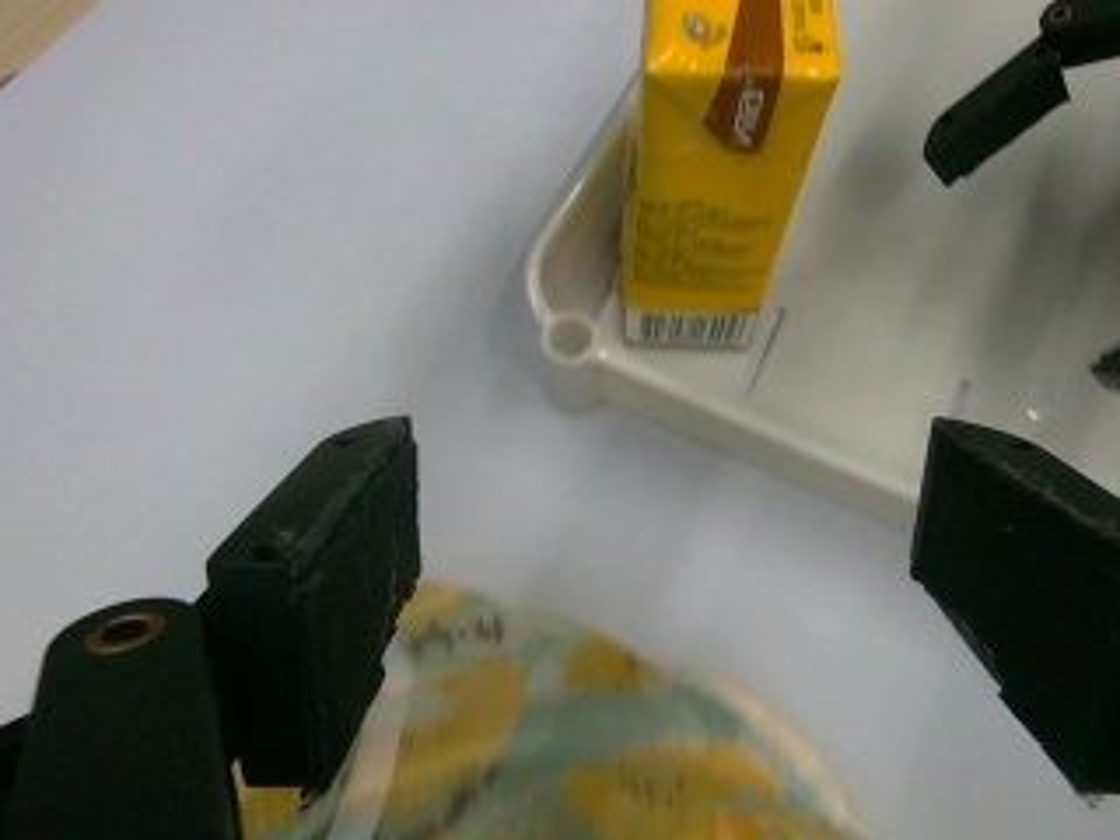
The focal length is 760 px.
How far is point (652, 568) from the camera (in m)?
0.223
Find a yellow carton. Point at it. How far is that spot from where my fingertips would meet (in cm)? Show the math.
Where the fingertips would meet: at (666, 470), depth ≈ 11.4 cm
Yellow carton: at (740, 54), depth ≈ 15.8 cm
Ahead = object depth - fingertip depth = 15.8 - 11.4 = 4.4 cm
Right of the fingertips ≈ 1.9 cm
Down from the fingertips ≈ -8.4 cm
Distance = √(ahead² + right² + down²) = √(4.4² + 1.9² + (-8.4)²) = 9.7 cm
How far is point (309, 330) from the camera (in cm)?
25.4
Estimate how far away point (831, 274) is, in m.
0.263
